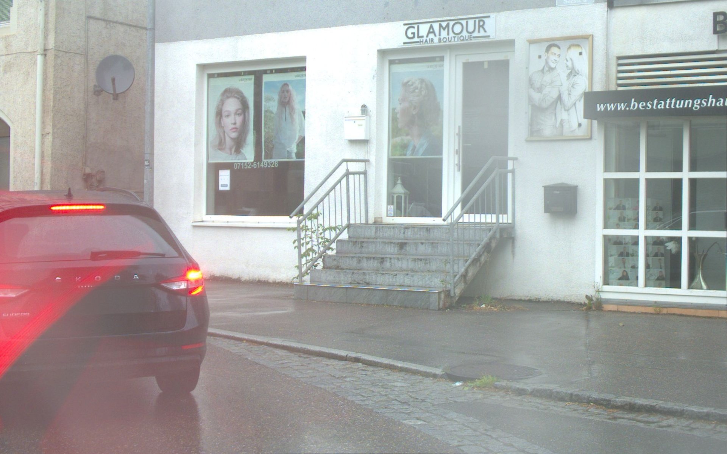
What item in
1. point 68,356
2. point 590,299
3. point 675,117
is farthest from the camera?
point 590,299

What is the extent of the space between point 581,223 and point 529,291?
112 centimetres

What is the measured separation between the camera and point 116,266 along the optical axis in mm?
8202

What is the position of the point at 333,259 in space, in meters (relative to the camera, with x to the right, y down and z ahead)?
(-0.37, 0.50, 17.57)

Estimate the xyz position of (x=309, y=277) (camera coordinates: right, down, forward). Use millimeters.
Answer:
(-727, 771, 18411)

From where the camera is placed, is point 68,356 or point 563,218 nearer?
point 68,356

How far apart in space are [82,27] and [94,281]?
1460 centimetres

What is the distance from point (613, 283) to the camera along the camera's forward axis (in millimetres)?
15317

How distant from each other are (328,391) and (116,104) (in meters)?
14.2

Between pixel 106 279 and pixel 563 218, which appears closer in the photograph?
pixel 106 279

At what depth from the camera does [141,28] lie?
23444mm

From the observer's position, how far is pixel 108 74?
22.5 metres

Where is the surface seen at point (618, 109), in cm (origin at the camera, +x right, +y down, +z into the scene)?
(297, -129, 1496)

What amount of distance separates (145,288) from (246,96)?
11350 millimetres

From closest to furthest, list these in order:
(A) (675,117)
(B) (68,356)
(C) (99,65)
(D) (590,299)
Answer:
(B) (68,356) < (A) (675,117) < (D) (590,299) < (C) (99,65)

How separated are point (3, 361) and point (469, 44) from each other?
1010cm

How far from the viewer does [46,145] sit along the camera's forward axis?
2199 centimetres

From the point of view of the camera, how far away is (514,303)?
1560 centimetres

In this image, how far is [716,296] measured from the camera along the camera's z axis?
14568 mm

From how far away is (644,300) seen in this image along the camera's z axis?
15082 mm

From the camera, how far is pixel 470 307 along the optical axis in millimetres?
15566

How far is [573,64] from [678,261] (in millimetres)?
2718

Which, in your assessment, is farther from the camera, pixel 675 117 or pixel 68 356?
pixel 675 117
